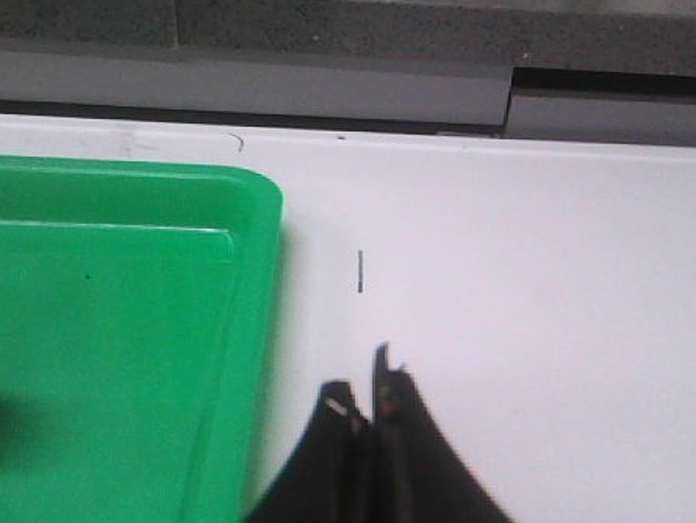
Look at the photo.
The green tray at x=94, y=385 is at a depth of 32.3 centimeters.
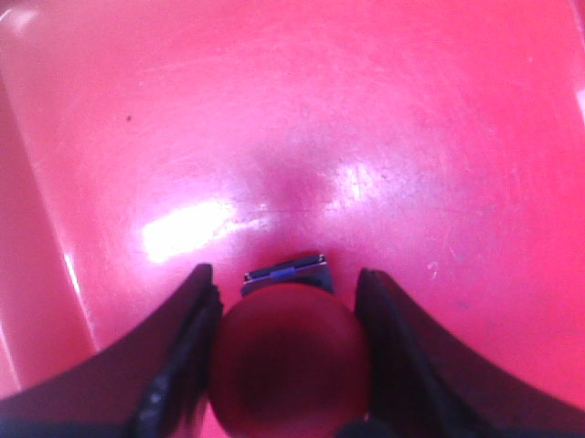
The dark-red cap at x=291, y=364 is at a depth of 9.9 centimeters.
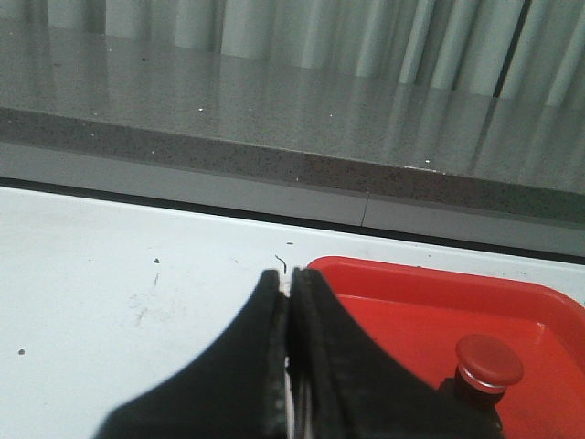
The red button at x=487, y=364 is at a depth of 26.3 centimeters.
